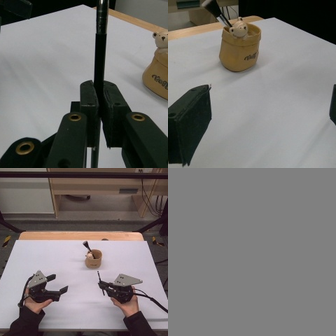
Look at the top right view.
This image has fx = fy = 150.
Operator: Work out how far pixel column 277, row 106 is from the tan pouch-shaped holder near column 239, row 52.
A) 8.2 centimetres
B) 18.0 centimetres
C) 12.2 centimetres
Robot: C
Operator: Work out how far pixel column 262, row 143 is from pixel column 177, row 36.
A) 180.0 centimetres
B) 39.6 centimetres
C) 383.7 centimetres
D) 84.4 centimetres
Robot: B
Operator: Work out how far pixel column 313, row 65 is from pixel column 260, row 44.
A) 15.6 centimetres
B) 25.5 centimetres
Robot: A
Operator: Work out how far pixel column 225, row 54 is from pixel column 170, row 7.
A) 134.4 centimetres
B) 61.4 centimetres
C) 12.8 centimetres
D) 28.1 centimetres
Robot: A
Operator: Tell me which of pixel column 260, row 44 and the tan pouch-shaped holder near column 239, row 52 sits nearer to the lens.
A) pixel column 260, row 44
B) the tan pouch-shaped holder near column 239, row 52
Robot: B
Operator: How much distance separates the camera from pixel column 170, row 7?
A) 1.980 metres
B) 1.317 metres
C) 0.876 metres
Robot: B
